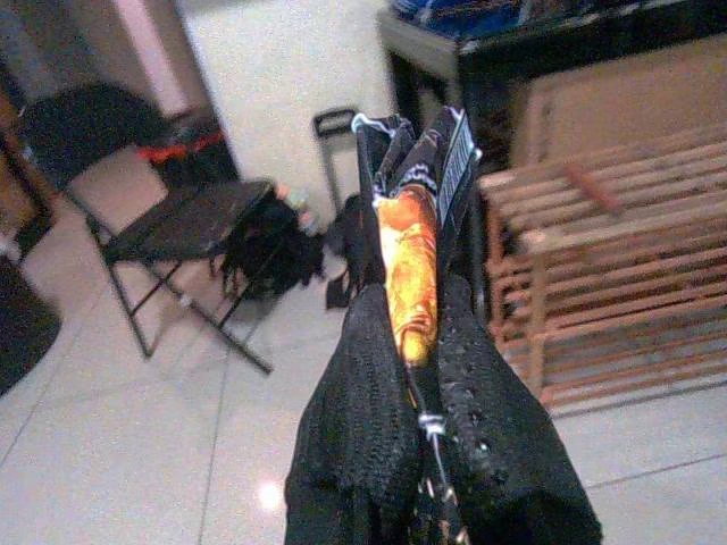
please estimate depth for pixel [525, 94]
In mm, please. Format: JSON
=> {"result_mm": 815}
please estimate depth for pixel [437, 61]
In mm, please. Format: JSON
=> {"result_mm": 842}
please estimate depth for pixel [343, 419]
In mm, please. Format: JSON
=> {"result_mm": 64}
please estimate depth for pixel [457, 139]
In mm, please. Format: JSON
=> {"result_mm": 98}
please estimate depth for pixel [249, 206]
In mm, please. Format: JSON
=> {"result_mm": 1145}
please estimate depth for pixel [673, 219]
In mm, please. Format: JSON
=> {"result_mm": 628}
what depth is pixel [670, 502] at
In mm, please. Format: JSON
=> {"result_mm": 757}
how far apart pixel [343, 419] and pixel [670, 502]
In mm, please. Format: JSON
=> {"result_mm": 940}
